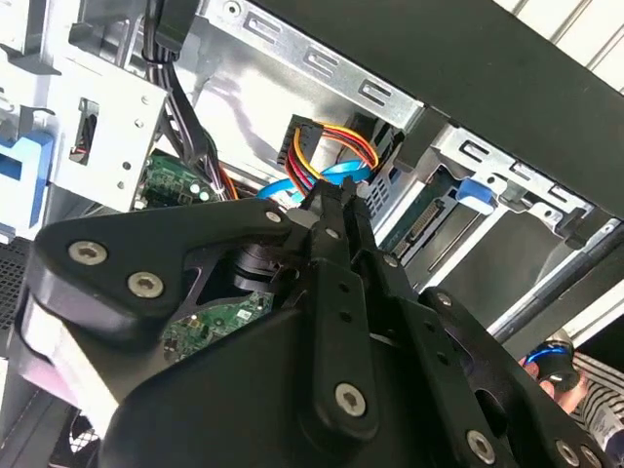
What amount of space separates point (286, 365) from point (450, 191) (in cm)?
13.5

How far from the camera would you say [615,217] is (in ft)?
0.553

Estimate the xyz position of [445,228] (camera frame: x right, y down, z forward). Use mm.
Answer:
(66, -2, 190)

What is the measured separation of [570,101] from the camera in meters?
0.137

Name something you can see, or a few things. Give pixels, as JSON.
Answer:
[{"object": "flat blue cable", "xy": [336, 172]}]

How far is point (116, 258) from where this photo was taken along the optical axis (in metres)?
0.072

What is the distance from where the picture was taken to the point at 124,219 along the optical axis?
3.21 inches

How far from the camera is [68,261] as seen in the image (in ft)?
0.216

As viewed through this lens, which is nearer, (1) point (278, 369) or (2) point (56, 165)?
(1) point (278, 369)

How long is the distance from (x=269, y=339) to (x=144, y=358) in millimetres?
23

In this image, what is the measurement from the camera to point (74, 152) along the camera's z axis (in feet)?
0.514

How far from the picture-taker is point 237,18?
0.406 feet

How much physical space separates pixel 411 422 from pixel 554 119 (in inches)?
4.90

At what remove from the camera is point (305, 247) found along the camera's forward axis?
113 mm

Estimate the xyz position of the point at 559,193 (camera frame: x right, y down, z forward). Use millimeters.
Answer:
(106, -16, 163)

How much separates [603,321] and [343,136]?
435 millimetres

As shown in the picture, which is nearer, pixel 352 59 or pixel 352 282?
pixel 352 282

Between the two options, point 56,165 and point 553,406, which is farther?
point 56,165
